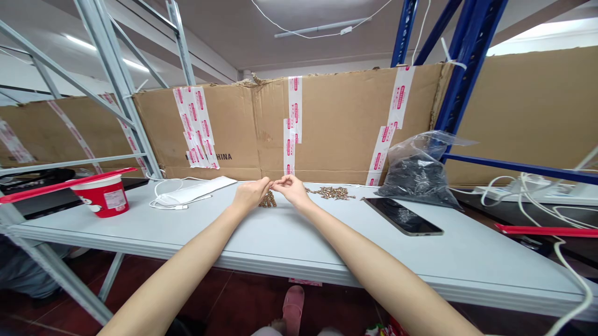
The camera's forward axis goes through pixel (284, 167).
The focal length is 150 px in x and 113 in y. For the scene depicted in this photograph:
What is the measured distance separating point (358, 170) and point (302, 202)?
1.228 feet

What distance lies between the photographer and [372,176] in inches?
22.01

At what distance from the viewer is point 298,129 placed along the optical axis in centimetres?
53.1

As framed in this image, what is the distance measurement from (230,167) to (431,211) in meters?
0.688

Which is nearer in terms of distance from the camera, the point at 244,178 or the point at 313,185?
the point at 313,185

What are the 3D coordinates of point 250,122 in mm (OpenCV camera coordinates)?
(-130, -229, 557)

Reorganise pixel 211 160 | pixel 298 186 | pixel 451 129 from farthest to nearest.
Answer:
pixel 211 160
pixel 451 129
pixel 298 186

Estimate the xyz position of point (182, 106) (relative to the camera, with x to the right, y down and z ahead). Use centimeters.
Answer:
(-39.3, -31.2, 56.1)

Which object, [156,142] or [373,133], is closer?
[373,133]

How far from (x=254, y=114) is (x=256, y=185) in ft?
1.268

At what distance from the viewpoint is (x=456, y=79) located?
15.35 inches

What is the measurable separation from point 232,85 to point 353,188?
0.645 meters

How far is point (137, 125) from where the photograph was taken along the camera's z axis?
1.994ft

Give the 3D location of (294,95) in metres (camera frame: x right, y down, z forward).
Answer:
(0.032, -0.320, 0.488)

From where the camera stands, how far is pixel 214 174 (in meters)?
0.674

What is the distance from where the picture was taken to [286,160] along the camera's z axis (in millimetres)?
584

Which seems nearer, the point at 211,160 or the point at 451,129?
the point at 451,129

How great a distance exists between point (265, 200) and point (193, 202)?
0.741ft

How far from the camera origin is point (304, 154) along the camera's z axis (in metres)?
0.565

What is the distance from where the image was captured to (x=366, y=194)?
18.66 inches

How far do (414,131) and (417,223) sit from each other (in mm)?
394

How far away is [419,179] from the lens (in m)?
0.404

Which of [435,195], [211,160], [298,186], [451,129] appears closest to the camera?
[298,186]
